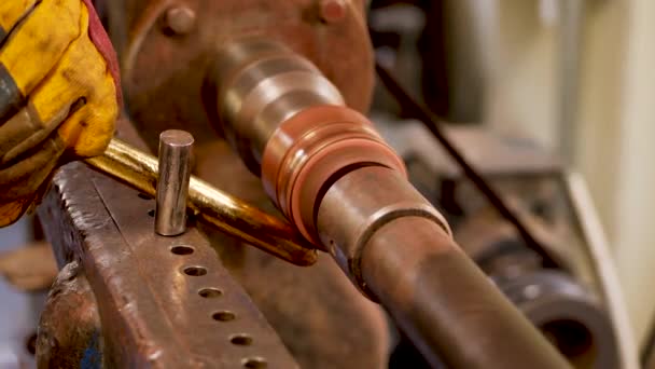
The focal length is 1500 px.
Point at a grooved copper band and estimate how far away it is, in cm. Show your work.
Position in the image: (319, 158)
Edge pixels: (268, 194), (370, 122)
Size in the image = √((370 - 268)² + (194 - 122)²) = 125 px
True size ≈ 8.2 cm
Distance from the camera = focal length × true size / size in the image = 1500 × 8.2 / 125 = 98.4 cm
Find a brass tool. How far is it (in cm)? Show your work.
Position in the image: (210, 205)
Edge pixels: (92, 158), (316, 257)
Size in the image = √((316 - 92)² + (257 - 158)²) = 245 px
True size ≈ 16.1 cm
Distance from the camera = focal length × true size / size in the image = 1500 × 16.1 / 245 = 98.6 cm
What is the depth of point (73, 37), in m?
0.91
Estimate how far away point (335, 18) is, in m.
1.15
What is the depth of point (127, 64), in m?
1.12
